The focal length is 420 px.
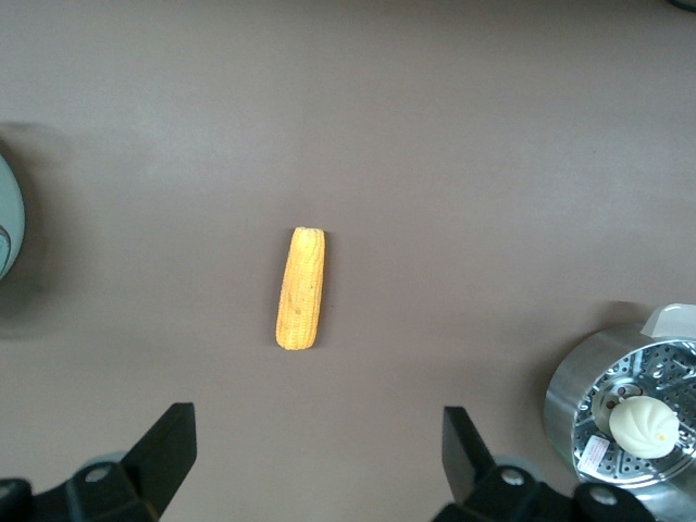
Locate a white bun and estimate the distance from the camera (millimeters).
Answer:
(642, 424), 542 millimeters

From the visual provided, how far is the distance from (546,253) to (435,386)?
9.05 inches

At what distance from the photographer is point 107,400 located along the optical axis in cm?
57.6

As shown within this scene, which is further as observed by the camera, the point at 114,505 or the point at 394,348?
the point at 394,348

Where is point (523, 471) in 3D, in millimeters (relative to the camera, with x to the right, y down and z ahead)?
(45, 54, 108)

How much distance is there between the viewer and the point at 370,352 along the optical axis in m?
0.567

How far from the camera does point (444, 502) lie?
58.9cm

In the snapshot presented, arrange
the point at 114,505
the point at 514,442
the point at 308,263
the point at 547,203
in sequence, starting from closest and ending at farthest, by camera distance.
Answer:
the point at 114,505
the point at 308,263
the point at 547,203
the point at 514,442

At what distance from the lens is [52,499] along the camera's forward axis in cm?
10.4

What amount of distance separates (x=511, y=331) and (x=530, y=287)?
0.207 feet

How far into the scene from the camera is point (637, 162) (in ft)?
1.756

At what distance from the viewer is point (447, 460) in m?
0.137

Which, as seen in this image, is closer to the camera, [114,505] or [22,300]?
[114,505]

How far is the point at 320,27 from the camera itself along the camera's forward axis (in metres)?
0.520

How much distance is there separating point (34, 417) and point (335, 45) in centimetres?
64.5

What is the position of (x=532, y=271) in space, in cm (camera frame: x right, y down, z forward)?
(23.9, 1.1, 55.2)

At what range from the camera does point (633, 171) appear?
0.537 meters

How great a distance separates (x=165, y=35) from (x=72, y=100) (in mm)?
146
